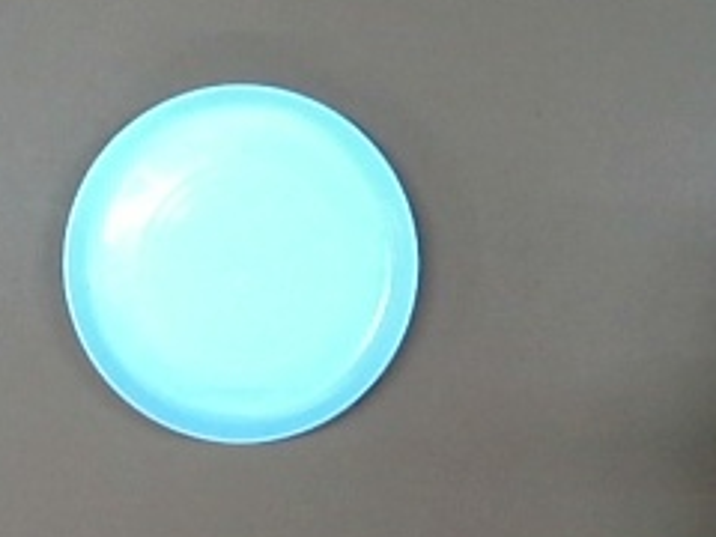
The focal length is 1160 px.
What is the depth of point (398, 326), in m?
0.613
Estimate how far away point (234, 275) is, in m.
0.618
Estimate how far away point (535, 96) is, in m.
0.608
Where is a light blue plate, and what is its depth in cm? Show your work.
Location: (243, 237)
Endpoints: (240, 88), (240, 443)
Span in the image = 443 − 88 = 355 px
Real span ≈ 18.5 cm
Depth = focal length × real span / span in the image = 1160 × 18.5 / 355 = 60.5 cm
